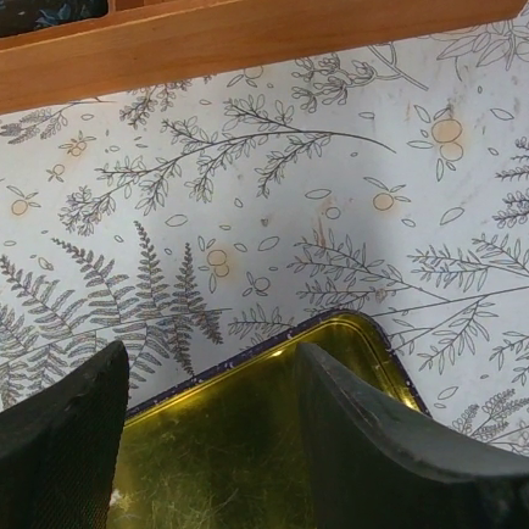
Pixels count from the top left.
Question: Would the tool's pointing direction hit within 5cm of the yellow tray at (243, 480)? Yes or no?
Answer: No

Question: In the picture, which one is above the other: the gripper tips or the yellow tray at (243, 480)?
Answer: The gripper tips

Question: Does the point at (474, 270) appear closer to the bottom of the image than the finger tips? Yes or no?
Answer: No

